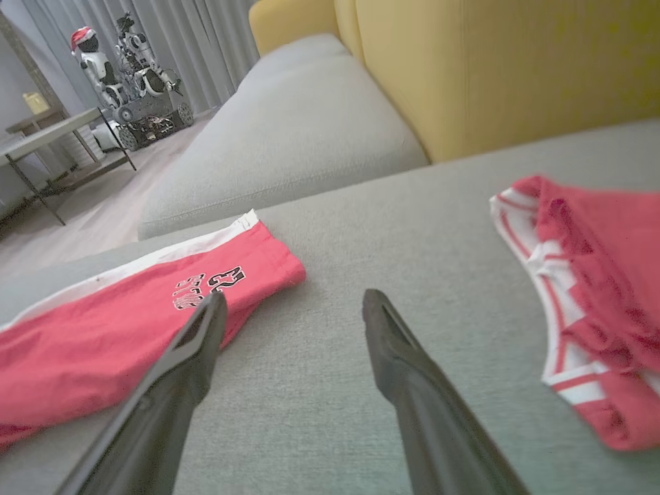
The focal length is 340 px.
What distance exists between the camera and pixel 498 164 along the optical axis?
0.367 metres

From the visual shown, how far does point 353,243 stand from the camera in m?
0.294

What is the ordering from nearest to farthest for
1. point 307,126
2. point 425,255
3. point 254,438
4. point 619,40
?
point 254,438
point 425,255
point 619,40
point 307,126

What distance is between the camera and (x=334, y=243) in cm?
30.1

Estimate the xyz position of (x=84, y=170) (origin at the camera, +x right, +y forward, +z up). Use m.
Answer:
(-2.070, 2.687, 0.659)

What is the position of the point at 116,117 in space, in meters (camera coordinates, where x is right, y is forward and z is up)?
(-1.928, 2.941, 1.187)

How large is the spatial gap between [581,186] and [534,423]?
0.711ft

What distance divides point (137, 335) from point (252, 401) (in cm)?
10.0

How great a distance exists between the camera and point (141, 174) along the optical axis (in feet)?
7.329

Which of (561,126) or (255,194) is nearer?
(561,126)

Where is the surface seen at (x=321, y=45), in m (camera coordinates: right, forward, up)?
(-0.052, 1.886, 1.071)

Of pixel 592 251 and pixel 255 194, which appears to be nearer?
pixel 592 251

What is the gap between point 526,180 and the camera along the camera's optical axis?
0.759ft

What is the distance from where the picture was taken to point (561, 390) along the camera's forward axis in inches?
6.43

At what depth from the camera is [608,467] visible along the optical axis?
140mm

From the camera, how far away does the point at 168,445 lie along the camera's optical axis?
61mm

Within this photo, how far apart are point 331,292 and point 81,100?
411.7 cm

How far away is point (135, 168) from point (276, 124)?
2.107 m

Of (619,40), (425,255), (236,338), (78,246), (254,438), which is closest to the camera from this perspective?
(254,438)

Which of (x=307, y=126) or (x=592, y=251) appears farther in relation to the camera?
(x=307, y=126)

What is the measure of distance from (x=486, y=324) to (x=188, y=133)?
10.327 feet

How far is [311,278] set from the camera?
268 mm

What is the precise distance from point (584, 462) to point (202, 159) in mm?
730
